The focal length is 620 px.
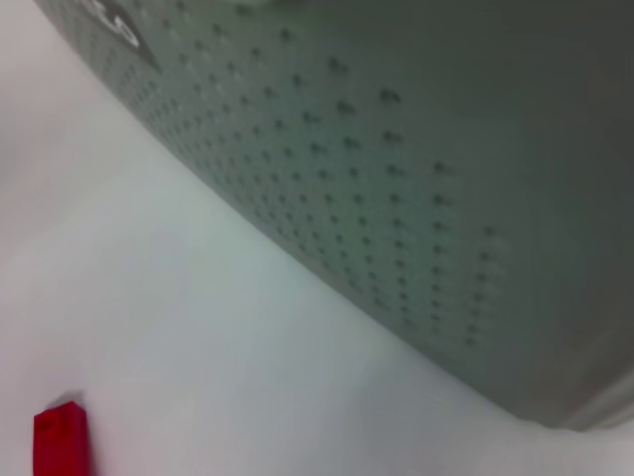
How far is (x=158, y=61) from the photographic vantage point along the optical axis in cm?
16.1

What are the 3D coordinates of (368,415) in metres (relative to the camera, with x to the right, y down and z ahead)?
(0.017, 0.059, 0.209)

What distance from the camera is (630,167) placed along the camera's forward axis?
6.6 cm

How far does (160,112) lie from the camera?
0.21m

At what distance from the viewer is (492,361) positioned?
15.9 cm

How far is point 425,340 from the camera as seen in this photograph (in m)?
0.19

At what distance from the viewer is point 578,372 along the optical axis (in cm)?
13.1

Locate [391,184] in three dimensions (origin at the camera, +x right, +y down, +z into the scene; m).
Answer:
(0.014, -0.010, 0.114)

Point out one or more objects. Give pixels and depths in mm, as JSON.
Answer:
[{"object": "bin wall", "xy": [401, 177], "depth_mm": 109}]

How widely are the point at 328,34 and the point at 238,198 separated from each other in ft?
0.43

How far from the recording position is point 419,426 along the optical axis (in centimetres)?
20.4

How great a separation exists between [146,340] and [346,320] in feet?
0.25

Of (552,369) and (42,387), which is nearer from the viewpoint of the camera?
(552,369)

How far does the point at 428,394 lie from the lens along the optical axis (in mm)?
208

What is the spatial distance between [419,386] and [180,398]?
0.275 ft

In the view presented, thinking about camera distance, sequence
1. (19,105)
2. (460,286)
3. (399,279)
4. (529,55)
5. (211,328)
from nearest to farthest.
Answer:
(529,55), (460,286), (399,279), (211,328), (19,105)

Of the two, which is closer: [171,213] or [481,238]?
[481,238]

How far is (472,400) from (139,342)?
122 millimetres
